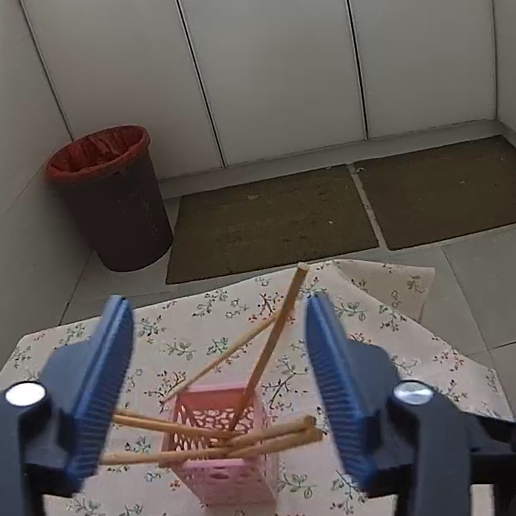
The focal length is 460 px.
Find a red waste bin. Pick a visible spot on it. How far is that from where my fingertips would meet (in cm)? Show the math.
Where the fingertips would meet: at (224, 321), depth: about 12.9 cm
Red waste bin: at (103, 175), depth: about 96.1 cm
Forward = object depth - fingertip depth = 96.1 - 12.9 = 83.2 cm
Right of the fingertips: about -25.4 cm
Down from the fingertips: about -8.0 cm
Distance = sqrt(forward^2 + right^2 + down^2) = sqrt(83.2^2 + (-25.4)^2 + (-8.0)^2) = 87.4 cm
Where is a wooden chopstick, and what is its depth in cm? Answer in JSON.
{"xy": [242, 405], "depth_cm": 34.3}
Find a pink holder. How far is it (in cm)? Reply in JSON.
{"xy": [214, 478], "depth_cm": 31.0}
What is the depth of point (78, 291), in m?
1.098
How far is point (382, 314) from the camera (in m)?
0.482
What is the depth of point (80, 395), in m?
0.082
